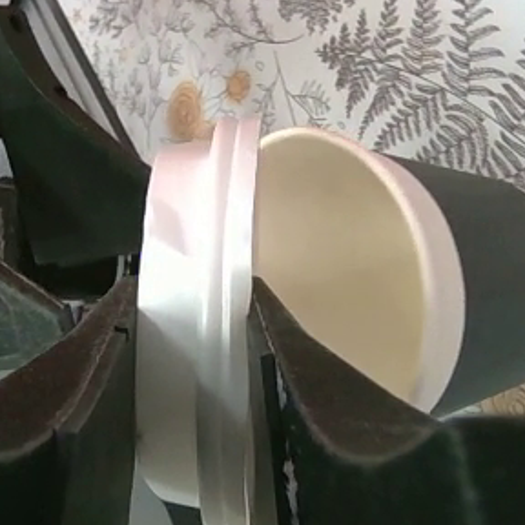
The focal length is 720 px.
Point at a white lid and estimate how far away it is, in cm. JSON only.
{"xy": [194, 447], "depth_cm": 12.6}
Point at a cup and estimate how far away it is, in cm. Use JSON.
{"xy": [449, 283], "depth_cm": 16.0}
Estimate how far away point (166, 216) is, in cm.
13.4
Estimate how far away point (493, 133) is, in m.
0.26
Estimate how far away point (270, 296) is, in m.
0.13
